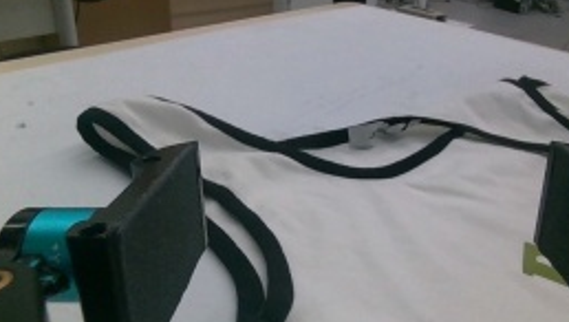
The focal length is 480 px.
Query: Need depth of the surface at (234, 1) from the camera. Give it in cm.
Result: Somewhere near 198.0 cm.
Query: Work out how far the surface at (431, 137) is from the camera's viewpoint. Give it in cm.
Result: 31.2 cm.
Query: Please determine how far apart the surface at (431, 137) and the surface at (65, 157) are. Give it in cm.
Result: My estimate is 21.9 cm.
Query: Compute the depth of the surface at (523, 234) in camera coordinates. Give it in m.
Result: Close to 0.217 m.
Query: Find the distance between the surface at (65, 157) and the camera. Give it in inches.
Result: Depth: 10.4 in.
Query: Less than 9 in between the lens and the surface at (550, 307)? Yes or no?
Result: yes
